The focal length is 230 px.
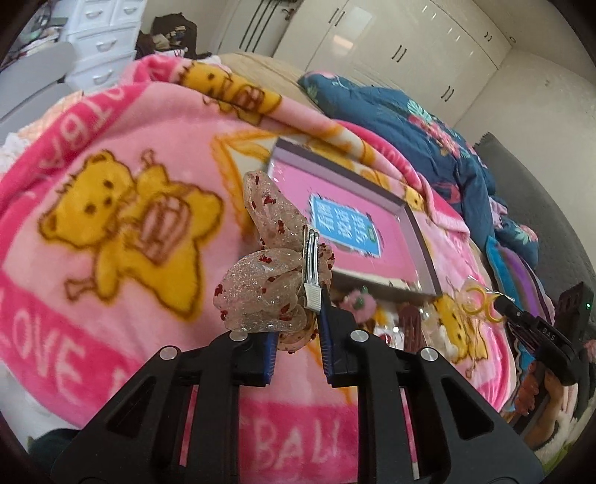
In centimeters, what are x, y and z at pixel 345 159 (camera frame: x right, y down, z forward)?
(11.2, -18.4, 51.1)

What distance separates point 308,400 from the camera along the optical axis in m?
0.168

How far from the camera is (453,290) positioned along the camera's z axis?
0.404 metres

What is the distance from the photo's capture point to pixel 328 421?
16.2 centimetres

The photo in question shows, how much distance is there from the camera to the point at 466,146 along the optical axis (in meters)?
1.026

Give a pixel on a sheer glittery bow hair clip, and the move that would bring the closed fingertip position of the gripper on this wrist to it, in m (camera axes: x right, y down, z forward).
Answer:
[268,271], offset (-0.013, -0.019, -0.028)

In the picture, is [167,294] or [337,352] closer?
[337,352]

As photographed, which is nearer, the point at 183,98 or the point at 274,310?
the point at 274,310

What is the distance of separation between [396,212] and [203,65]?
50.8cm

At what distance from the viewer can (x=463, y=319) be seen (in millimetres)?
357

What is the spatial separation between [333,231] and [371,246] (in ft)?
0.244

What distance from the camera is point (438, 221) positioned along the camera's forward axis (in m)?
0.567

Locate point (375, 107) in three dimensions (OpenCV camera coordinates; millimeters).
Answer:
(252, -425, 631)

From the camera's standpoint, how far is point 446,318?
1.109ft

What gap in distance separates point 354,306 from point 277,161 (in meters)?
0.263

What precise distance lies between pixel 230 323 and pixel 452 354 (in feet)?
1.074

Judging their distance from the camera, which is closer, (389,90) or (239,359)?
(239,359)

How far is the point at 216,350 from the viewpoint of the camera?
69 mm
